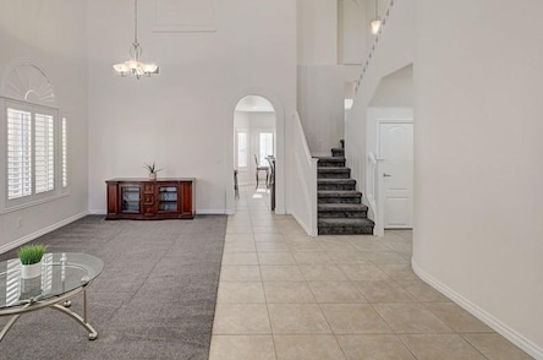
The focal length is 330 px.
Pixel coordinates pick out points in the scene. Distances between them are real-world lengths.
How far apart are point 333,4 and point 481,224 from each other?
7235mm

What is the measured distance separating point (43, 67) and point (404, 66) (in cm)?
557

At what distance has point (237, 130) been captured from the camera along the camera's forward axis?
12.6 meters

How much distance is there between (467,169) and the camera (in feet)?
10.3

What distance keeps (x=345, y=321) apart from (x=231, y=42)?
19.5ft

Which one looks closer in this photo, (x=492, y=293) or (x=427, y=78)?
(x=492, y=293)

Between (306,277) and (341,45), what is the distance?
293 inches

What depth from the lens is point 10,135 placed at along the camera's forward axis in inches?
166

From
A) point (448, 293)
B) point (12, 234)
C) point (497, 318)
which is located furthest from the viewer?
point (12, 234)

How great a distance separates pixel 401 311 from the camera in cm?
318

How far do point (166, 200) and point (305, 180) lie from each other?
2856mm

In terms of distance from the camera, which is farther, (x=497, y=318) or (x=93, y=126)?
(x=93, y=126)

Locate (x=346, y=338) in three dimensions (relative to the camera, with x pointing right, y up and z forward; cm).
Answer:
(56, -122, 269)

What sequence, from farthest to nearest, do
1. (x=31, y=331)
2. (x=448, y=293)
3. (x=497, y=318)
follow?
(x=448, y=293)
(x=497, y=318)
(x=31, y=331)

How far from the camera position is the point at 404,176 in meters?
6.13

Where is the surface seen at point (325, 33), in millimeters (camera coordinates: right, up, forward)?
(1359, 3777, 8359)

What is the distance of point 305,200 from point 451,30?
140 inches

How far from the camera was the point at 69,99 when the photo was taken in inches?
230

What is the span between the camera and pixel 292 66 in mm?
7078

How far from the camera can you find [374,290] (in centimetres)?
361

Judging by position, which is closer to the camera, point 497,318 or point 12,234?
point 497,318

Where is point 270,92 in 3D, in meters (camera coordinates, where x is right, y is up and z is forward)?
(-0.05, 1.93, 7.08)

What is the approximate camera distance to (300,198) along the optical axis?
21.3 feet
